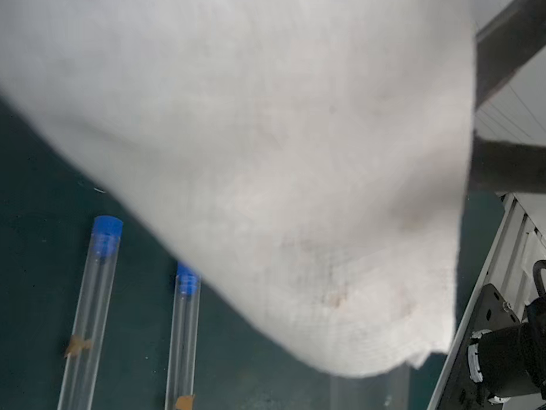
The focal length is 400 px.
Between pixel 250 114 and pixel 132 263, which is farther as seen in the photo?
pixel 132 263

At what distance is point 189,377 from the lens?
0.253m

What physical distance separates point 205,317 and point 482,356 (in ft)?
0.882

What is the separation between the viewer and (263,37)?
0.138 ft

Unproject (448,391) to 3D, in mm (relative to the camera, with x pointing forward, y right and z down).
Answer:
(335, 163, 163)

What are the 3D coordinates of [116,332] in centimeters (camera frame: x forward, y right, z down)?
(25.0, -8.6, 7.0)

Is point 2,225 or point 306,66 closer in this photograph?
point 306,66

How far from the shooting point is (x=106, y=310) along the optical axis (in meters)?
0.252

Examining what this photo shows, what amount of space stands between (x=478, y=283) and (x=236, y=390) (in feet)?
1.044

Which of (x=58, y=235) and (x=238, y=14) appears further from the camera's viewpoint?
(x=58, y=235)

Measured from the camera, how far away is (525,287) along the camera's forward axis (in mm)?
478

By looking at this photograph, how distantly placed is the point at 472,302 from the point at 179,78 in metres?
0.454

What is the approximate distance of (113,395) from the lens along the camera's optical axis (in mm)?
235

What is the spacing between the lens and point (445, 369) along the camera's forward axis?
35.3 cm

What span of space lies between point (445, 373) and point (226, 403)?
219 millimetres

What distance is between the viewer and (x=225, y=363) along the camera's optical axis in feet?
0.876

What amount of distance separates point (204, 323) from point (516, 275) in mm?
423

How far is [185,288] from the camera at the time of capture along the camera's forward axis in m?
0.273

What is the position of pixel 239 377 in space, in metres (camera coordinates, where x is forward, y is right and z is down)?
(0.267, -0.020, 0.107)

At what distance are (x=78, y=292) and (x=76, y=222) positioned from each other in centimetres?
4.1

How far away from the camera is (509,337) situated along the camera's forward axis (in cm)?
33.2
